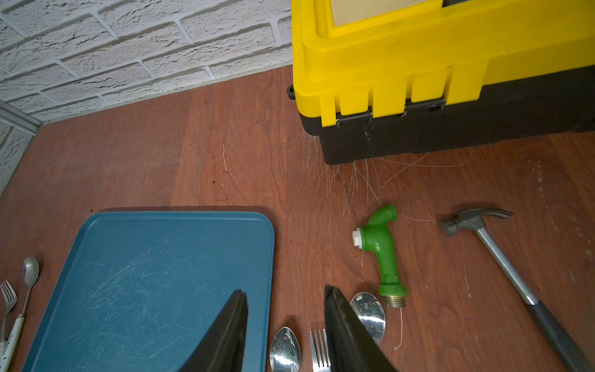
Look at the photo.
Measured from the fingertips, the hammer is twenty-five centimetres away.
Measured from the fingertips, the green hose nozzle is seventeen centimetres away.
